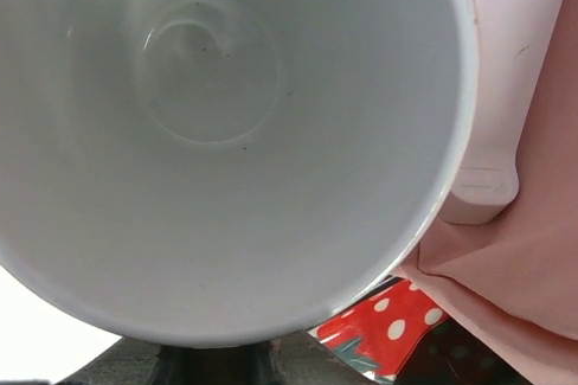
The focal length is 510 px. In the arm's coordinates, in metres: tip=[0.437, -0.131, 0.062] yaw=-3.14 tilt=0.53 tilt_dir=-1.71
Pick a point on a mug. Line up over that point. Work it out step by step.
Mug: pixel (194, 95)
Spot straight below the gripper: (219, 285)
Error right in the image ≈ -0.005 m
Error up in the image ≈ 0.053 m
Image right, in the arm's axes = (cos(yaw), sin(yaw)) = (cos(-3.14), sin(-3.14)) = (-1.000, -0.002)
Image up, in the arm's axes = (-sin(yaw), cos(yaw)) = (0.002, -1.000)
Move = error right * image right + error up * image up = -0.005 * (-1.000, -0.002) + 0.053 * (0.002, -1.000) = (0.005, -0.053) m
Target = tip + move = (0.437, -0.131) + (0.005, -0.053) = (0.442, -0.184) m
Length of the move = sqrt(0.005^2 + (-0.053)^2) = 0.053 m
Lined up before the move (within 0.02 m)? 0.053 >= 0.02, so no
